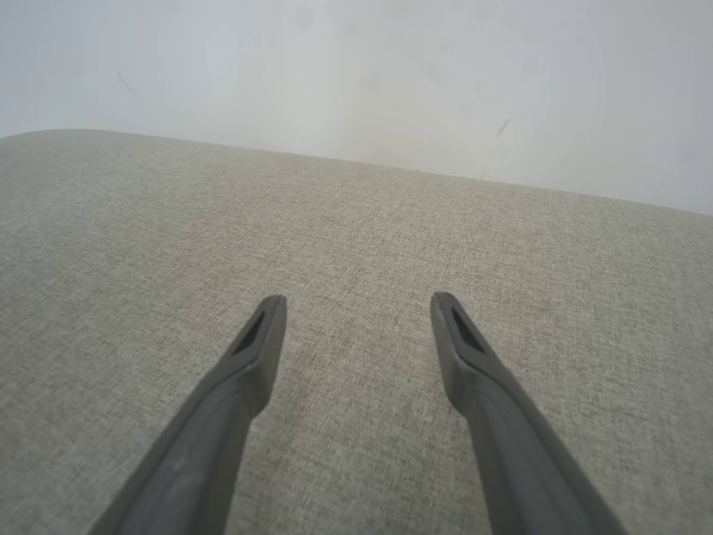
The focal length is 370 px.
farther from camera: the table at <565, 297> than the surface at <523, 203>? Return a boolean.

False

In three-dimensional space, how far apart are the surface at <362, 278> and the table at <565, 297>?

8.5 cm.

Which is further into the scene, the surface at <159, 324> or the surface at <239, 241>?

The surface at <239, 241>.

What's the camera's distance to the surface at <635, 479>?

8.5 cm.

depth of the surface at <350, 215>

21.0 cm.

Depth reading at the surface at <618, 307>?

13.7 cm.

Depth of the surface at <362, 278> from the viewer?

15.9 cm.

